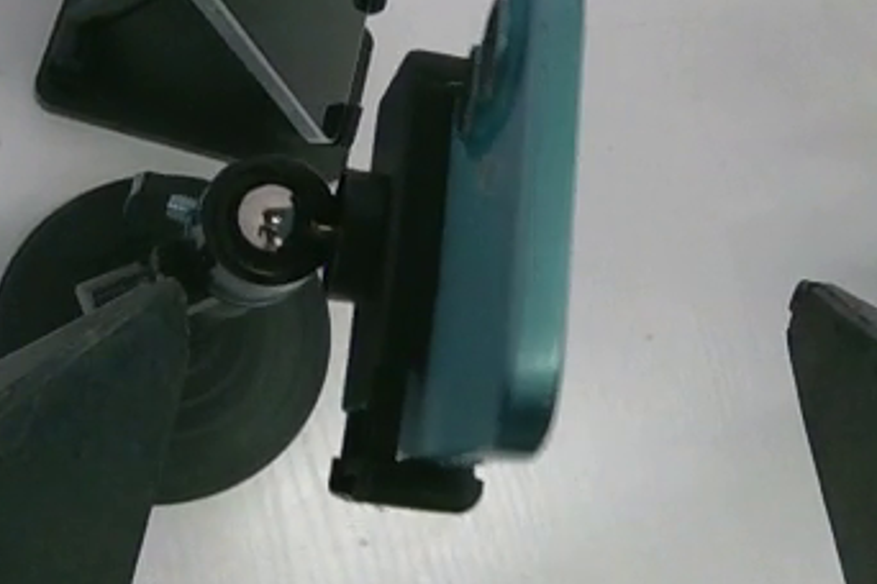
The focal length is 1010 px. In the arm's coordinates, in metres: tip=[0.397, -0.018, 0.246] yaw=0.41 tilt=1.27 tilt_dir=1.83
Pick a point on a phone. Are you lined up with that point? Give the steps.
Phone: at (488, 385)
Where the gripper would land if lowered vertically: (487, 306)
Offset right in the picture ≈ -0.002 m
Offset up in the picture ≈ -0.013 m
Picture right, in the arm's axes = (cos(yaw), sin(yaw)) = (cos(0.41), sin(0.41)) = (0.917, 0.399)
Picture up, in the arm's axes = (-sin(yaw), cos(yaw)) = (-0.399, 0.917)
Move = offset right × picture right + offset up × picture up = -0.002 × (0.917, 0.399) + (-0.013) × (-0.399, 0.917) = (0.003, -0.013) m
Target = tip + move = (0.397, -0.018) + (0.003, -0.013) = (0.400, -0.031) m
Distance to move = √(0.003² + (-0.013)²) = 0.013 m
Lined up (within 0.02 m)? 0.013 < 0.02, so yes
